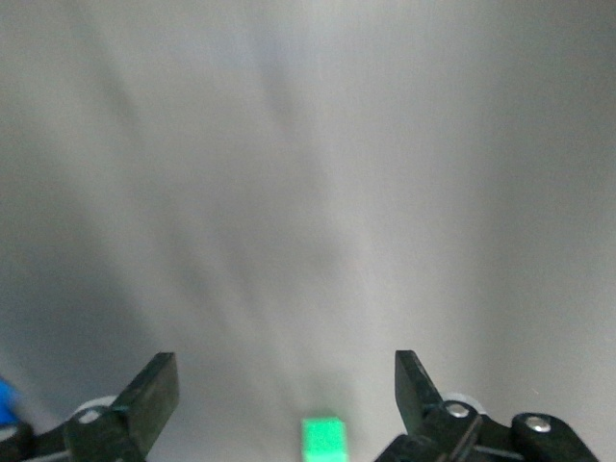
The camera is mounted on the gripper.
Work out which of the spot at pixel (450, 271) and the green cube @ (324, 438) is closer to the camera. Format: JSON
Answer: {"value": "spot at pixel (450, 271)"}
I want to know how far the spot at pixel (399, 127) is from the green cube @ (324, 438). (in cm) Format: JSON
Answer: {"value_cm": 27.9}
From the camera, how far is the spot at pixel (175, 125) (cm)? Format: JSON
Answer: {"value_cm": 23.3}
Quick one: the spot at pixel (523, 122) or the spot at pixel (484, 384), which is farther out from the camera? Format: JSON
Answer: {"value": "spot at pixel (484, 384)"}
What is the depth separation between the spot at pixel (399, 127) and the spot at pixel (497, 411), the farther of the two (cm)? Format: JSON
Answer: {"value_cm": 12.2}
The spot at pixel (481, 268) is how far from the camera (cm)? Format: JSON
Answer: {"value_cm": 28.7}
